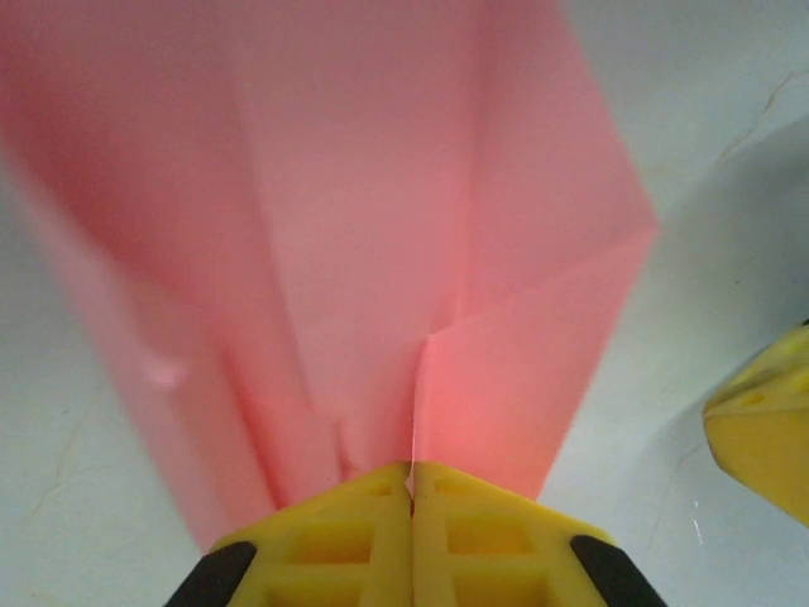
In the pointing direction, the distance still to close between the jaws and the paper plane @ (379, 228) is 0.055 meters.
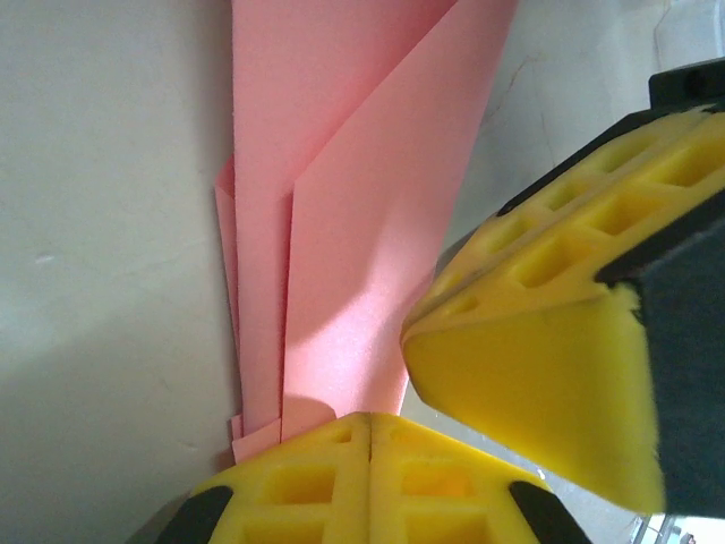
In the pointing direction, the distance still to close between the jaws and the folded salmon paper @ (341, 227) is 0.016 meters.
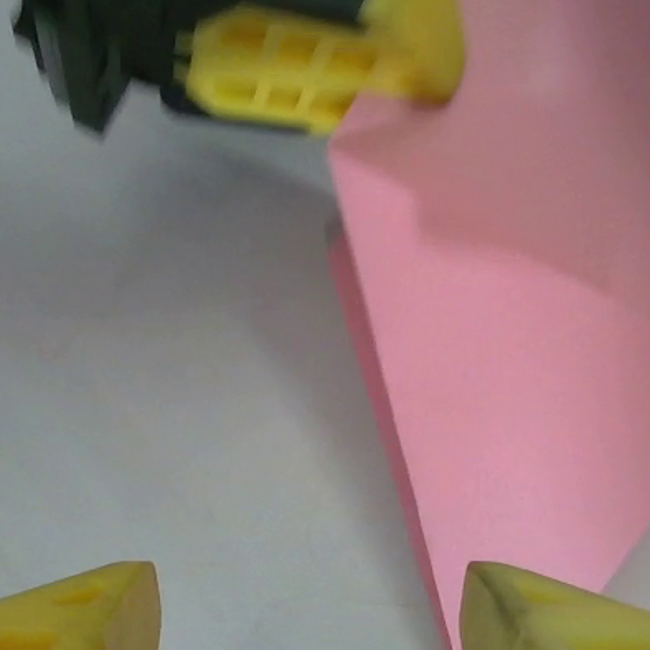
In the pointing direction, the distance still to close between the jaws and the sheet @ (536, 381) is 0.081 meters.
